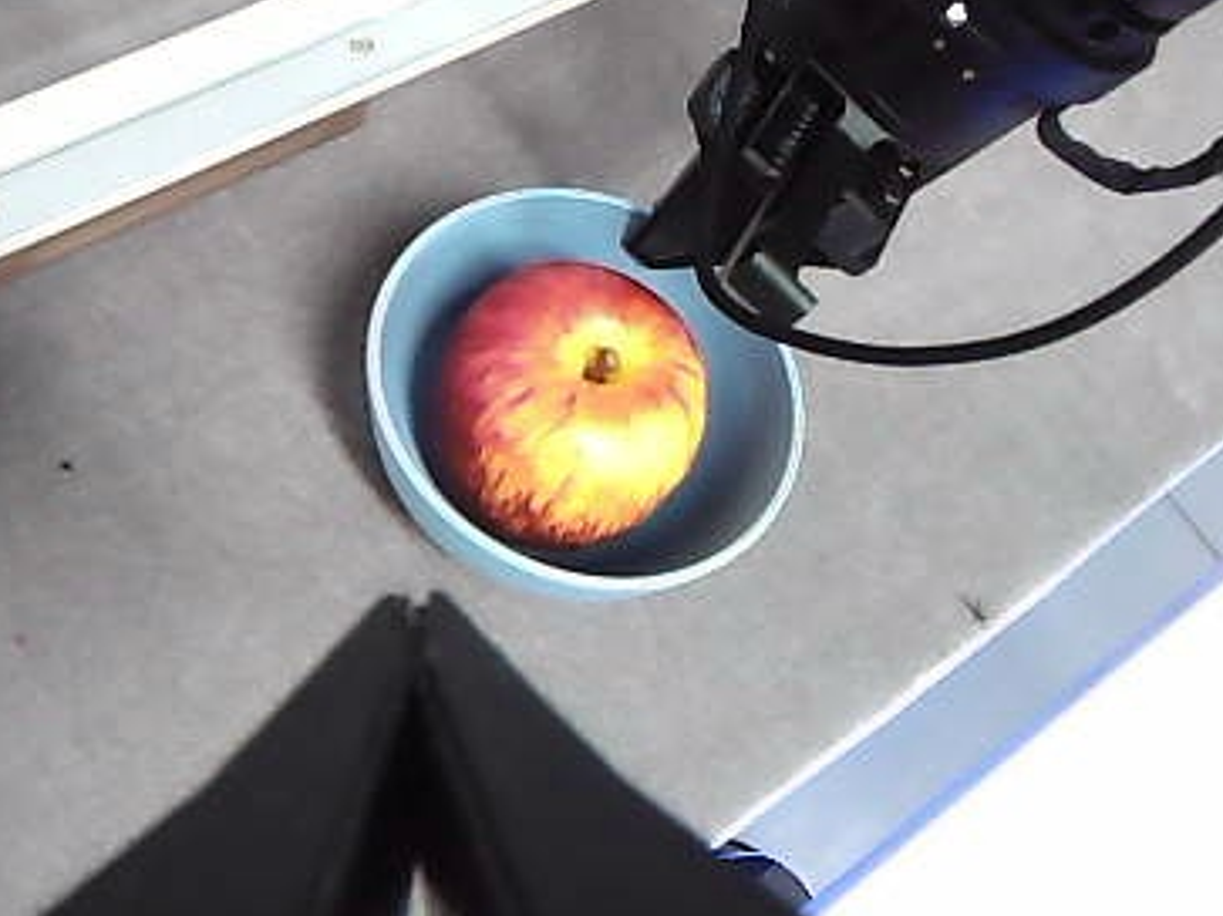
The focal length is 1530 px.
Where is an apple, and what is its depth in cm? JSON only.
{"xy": [571, 409], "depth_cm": 39.5}
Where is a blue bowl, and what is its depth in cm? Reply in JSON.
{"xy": [736, 486], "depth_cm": 41.8}
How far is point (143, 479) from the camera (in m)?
0.428
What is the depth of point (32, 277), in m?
0.446
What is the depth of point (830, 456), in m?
0.474
